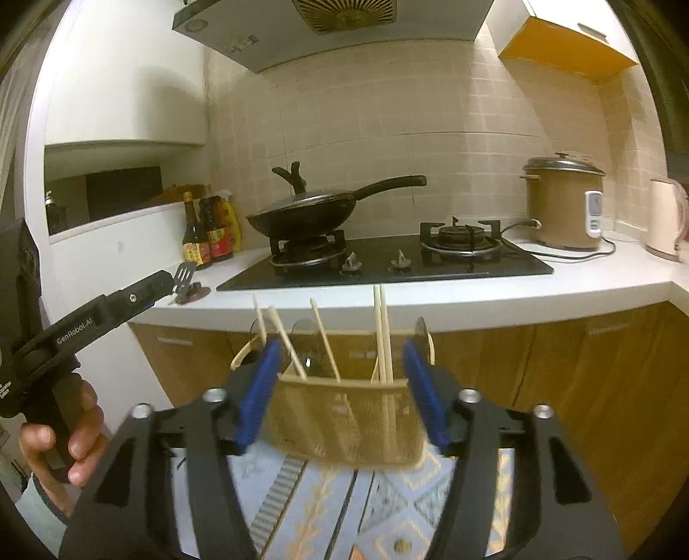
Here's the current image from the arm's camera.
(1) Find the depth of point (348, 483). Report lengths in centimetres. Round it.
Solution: 23 centimetres
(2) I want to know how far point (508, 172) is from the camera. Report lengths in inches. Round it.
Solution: 30 inches
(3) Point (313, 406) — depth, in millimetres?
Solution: 213 millimetres
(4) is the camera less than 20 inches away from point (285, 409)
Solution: Yes
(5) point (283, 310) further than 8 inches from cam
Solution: Yes
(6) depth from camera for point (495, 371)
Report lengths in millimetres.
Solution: 411 millimetres
